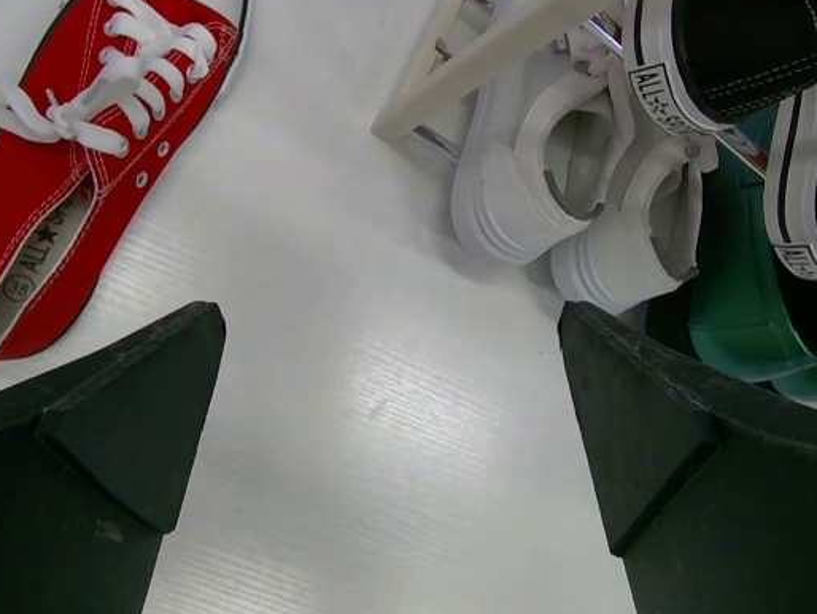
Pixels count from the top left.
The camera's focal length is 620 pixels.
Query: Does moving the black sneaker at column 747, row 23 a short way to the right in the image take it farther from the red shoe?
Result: yes
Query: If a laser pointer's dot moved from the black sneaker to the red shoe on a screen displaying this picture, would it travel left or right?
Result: left
